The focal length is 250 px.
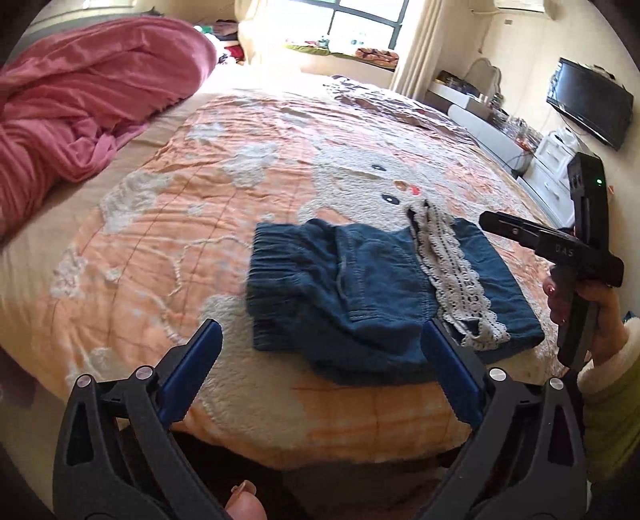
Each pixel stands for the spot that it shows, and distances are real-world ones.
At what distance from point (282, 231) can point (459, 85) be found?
10.457 feet

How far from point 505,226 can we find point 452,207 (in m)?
0.277

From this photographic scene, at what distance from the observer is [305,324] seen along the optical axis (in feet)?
0.507

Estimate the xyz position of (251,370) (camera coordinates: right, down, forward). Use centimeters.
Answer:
(-5.1, 8.7, 16.7)

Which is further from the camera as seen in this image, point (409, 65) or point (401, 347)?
point (409, 65)

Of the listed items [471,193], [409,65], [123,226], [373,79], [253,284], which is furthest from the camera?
[373,79]

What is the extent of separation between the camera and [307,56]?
6.938ft

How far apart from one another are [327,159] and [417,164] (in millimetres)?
239

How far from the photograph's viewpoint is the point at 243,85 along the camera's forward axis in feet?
2.736

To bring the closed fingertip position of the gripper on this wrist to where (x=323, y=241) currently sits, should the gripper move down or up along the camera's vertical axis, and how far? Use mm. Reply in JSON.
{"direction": "up", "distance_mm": 46}

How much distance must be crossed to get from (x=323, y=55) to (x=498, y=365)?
306.0 cm

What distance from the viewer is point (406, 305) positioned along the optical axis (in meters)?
0.216

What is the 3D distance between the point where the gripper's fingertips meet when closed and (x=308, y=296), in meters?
0.029

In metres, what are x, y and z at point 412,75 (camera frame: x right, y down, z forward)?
(1.056, -2.047, 2.108)

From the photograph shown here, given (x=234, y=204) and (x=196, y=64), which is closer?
(x=234, y=204)

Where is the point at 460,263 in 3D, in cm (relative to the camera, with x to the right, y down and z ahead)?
(16.7, 0.9, 25.8)

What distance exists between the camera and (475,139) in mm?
1627

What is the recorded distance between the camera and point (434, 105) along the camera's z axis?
7.427 feet

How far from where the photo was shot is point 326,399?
0.167 meters

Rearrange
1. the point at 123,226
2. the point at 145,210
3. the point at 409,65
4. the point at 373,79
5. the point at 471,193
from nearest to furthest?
the point at 123,226, the point at 145,210, the point at 471,193, the point at 409,65, the point at 373,79

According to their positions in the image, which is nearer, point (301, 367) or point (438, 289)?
point (301, 367)

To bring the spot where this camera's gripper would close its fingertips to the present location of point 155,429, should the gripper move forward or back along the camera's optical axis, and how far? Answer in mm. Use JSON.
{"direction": "back", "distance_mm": 90}

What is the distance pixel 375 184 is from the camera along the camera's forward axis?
1.340 feet

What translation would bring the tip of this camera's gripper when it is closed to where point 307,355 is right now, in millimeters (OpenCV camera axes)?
(-7, 31, 24)

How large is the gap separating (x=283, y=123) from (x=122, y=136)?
1.350 feet

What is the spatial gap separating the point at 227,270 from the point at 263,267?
0.243 ft

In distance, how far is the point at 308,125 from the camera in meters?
0.561
